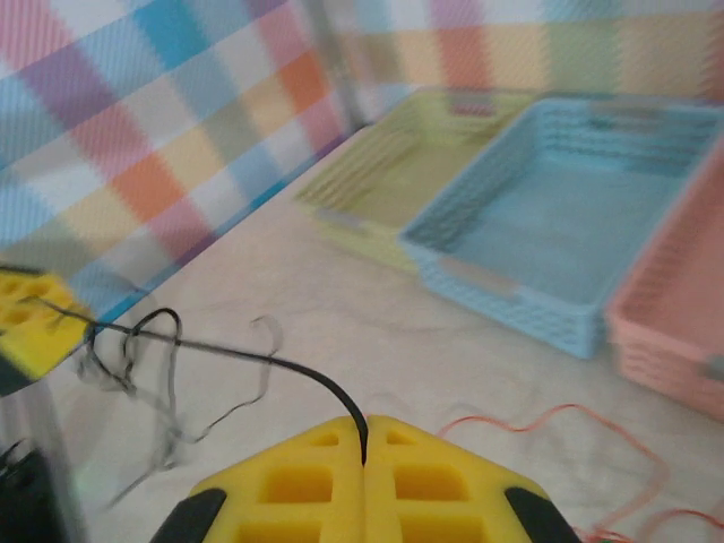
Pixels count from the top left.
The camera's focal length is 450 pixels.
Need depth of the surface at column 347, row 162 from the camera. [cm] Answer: 65.7
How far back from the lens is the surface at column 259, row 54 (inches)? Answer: 30.5
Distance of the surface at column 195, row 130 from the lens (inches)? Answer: 29.4
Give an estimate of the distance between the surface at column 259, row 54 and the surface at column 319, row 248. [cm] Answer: 38.7
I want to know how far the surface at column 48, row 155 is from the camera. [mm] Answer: 628
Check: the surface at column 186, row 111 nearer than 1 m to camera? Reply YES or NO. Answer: YES
